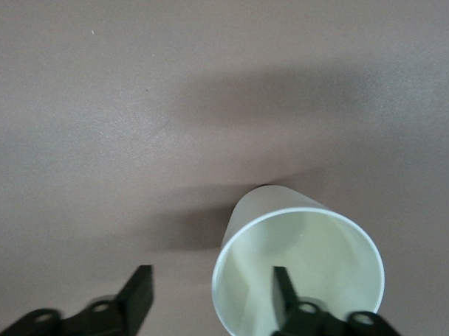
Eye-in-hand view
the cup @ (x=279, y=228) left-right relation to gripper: right
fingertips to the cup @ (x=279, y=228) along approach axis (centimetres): 4.6
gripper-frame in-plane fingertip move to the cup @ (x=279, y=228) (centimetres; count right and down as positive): (4.6, -2.3)
